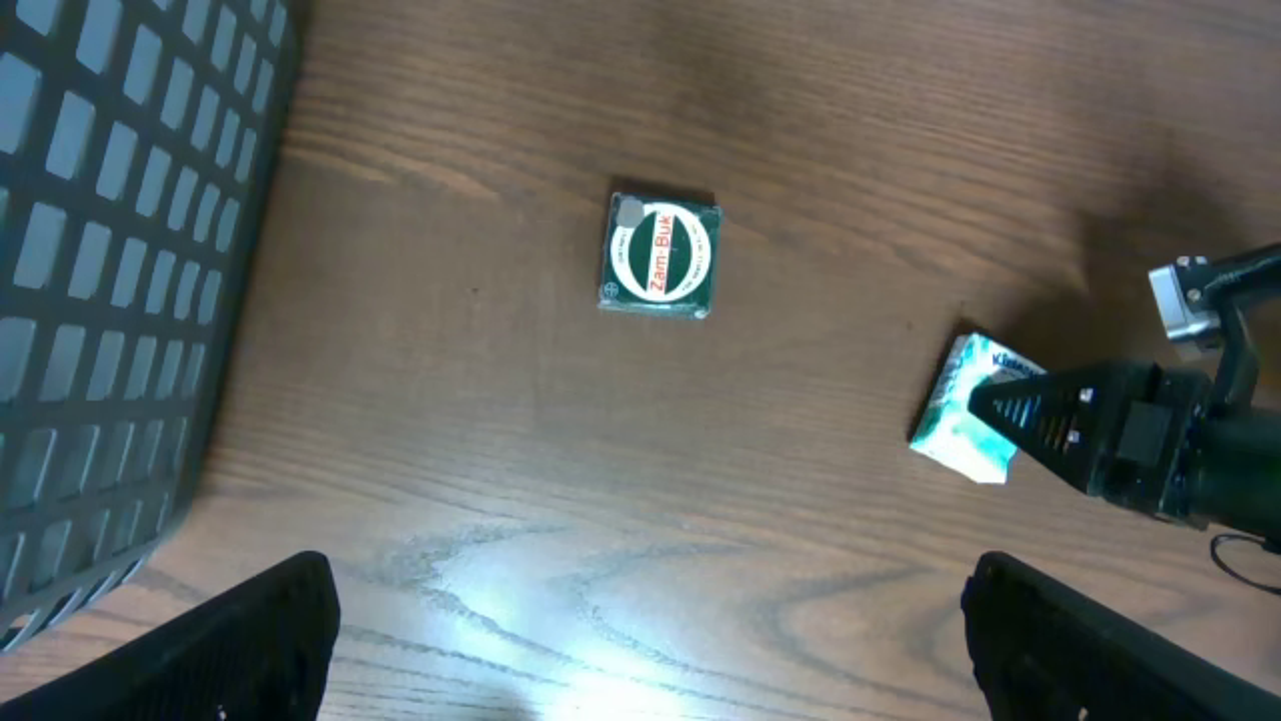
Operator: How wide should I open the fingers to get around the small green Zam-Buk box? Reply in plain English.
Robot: The small green Zam-Buk box measures 6.1 centimeters across.
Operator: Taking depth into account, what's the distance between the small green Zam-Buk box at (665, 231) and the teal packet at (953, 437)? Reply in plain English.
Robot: As the crow flies, the small green Zam-Buk box at (665, 231) to the teal packet at (953, 437) is 20.3 centimeters.
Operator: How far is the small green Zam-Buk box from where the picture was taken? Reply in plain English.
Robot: The distance from the camera to the small green Zam-Buk box is 36.3 centimeters.
